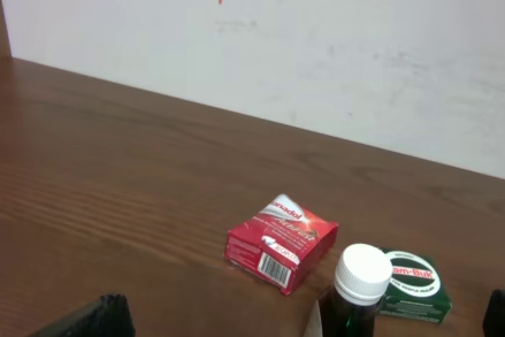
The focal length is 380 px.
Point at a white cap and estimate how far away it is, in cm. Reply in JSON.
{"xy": [364, 265], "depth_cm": 20.5}
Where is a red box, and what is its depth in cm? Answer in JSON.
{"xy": [277, 245], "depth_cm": 31.6}
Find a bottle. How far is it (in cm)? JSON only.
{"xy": [338, 332], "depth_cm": 21.5}
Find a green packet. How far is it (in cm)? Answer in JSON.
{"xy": [415, 299], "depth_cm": 31.4}
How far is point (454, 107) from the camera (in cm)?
57.0
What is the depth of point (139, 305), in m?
0.282
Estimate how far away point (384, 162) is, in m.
0.582
